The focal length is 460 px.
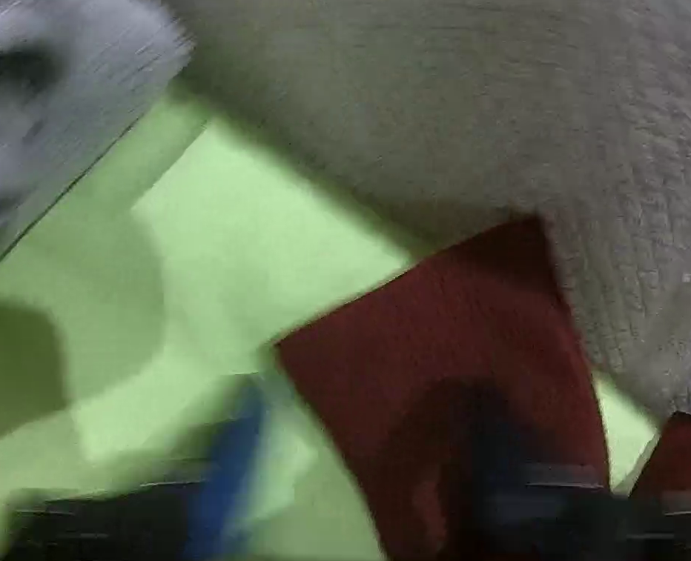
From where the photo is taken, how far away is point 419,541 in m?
0.104

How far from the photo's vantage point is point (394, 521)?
10.7 cm

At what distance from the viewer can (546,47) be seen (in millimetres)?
72

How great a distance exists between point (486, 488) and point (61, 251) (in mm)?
109

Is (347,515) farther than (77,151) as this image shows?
Yes

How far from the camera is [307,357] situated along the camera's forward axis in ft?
0.371

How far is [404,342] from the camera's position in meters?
0.120

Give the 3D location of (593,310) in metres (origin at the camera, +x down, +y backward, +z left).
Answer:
(0.009, -0.119, -0.072)

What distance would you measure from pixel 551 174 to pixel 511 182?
0.033ft

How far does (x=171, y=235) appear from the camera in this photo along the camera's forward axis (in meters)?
0.110

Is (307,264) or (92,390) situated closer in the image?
(92,390)

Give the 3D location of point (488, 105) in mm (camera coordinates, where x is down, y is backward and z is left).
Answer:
(-36, -87, -30)

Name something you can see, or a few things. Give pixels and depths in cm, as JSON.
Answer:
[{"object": "red sweater", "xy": [437, 334], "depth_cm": 12.1}]

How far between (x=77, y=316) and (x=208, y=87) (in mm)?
69

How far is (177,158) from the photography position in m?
0.116

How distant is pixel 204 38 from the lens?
0.329 ft

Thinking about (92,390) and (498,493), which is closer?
(498,493)

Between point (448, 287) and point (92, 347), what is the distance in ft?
0.308
